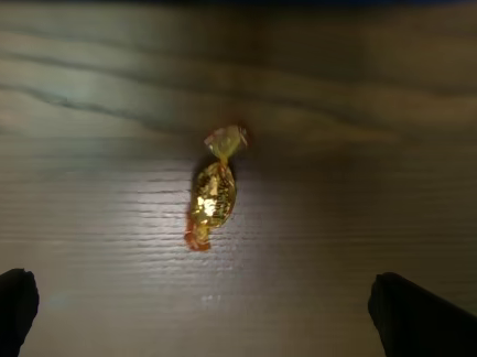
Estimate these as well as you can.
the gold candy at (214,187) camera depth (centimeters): 15.6
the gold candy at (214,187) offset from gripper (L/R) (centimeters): right: 0.2
